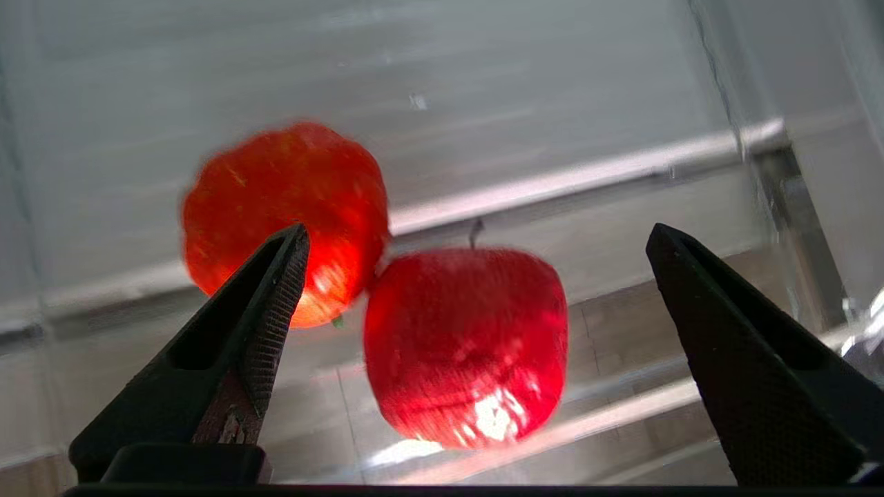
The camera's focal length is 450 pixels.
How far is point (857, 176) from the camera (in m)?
0.25
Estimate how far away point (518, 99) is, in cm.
24.7
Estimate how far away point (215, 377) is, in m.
0.07
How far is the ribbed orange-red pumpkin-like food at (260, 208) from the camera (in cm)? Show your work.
Real size ~ 7.2 cm
Edge pixels: (194, 182), (381, 255)
Size in pixels = sqrt((381 - 194)**2 + (255 - 182)**2) = 201 px
Depth = focal length * real size / size in pixels = 450 * 7.2 / 201 = 16.1 cm
